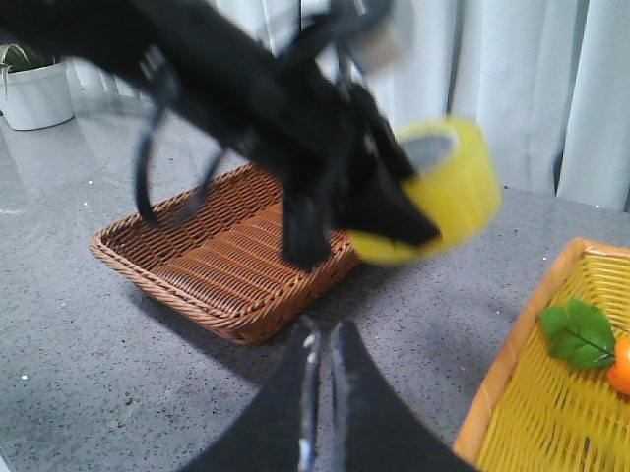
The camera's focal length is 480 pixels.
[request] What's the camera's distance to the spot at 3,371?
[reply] Roughly 43.4 centimetres.
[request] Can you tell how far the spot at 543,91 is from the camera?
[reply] Roughly 57.2 centimetres.
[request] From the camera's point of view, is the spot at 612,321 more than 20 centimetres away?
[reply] yes
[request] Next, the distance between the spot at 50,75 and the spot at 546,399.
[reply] Approximately 114.2 centimetres.
